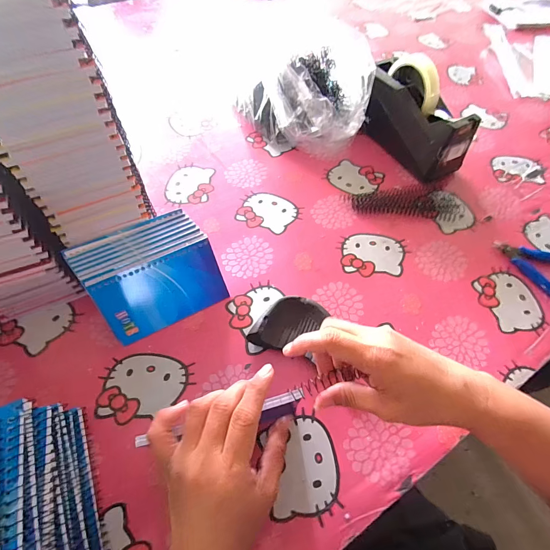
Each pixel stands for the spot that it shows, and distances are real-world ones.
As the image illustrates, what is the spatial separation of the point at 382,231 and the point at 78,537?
451mm

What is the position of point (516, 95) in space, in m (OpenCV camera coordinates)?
(0.491, -0.365, 0.649)

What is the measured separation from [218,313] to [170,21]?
869mm

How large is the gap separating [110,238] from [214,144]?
281 mm

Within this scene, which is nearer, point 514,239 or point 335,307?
point 335,307

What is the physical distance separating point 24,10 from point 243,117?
1.326 feet

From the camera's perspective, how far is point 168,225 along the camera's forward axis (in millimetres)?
360

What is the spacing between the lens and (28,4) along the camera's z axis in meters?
0.199

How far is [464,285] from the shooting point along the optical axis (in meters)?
0.408

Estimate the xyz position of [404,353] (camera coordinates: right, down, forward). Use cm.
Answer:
(9.2, 5.6, 22.7)

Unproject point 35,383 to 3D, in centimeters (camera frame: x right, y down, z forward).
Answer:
(-24.8, 11.2, 32.9)

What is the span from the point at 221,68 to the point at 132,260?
0.539 m

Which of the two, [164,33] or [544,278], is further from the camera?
[164,33]

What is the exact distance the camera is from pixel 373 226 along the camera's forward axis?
45.5 cm

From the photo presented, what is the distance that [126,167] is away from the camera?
30.5 centimetres

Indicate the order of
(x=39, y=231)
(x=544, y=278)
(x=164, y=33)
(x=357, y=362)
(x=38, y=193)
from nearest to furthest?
(x=357, y=362)
(x=38, y=193)
(x=39, y=231)
(x=544, y=278)
(x=164, y=33)

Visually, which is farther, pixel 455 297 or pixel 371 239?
pixel 371 239

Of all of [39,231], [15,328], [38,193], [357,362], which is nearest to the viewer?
[357,362]

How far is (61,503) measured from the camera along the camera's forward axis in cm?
24.1

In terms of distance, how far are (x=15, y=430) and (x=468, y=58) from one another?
101.7cm

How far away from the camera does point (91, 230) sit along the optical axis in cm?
33.5

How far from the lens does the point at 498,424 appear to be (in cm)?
22.0

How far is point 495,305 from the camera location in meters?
0.394
